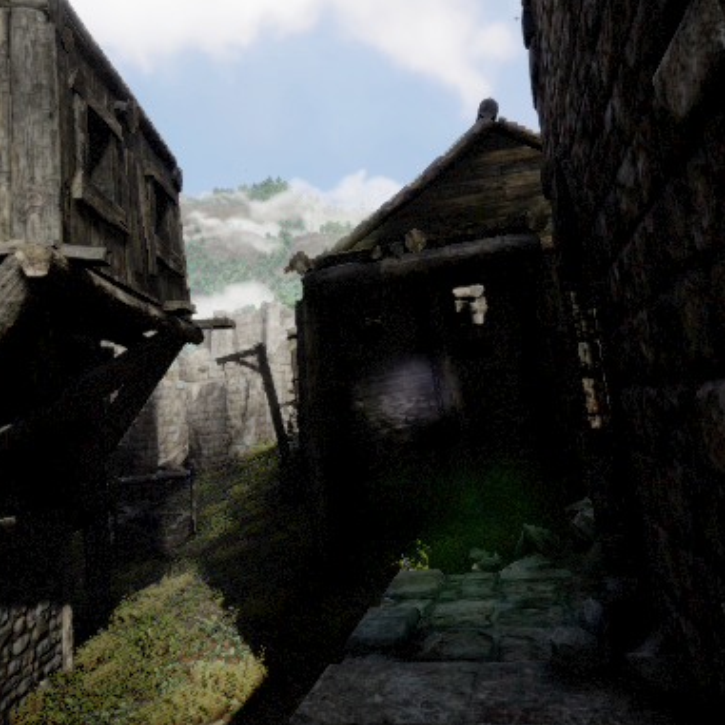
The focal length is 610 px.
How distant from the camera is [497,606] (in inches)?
234

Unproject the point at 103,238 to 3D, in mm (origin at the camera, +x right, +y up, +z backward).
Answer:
(-2899, 1409, -6747)

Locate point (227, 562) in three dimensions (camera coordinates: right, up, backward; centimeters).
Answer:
(-289, -421, -1367)

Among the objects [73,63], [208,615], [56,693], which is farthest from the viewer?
[208,615]

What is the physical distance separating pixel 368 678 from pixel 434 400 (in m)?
8.75

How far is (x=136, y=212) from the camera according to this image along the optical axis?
7.86m

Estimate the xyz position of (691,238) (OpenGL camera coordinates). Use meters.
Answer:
(1.29, 0.49, -2.34)

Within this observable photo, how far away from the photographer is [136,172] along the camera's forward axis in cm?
812

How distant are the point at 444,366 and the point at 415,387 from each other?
787 mm

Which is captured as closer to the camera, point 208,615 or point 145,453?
point 208,615

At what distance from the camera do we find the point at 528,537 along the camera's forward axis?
357 inches

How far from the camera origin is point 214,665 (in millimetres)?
7888

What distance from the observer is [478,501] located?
12.5 metres

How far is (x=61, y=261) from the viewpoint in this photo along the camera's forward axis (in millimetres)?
5392

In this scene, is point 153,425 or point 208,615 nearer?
point 208,615

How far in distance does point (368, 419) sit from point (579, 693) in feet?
30.5

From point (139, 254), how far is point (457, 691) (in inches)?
241

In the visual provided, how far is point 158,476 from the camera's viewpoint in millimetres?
17825

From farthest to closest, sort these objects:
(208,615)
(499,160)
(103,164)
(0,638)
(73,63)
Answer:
(499,160) → (208,615) → (0,638) → (103,164) → (73,63)

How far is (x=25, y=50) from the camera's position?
18.0 feet

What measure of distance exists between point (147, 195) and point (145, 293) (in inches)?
70.8

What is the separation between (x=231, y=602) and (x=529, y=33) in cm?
1002

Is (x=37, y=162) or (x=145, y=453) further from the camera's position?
(x=145, y=453)
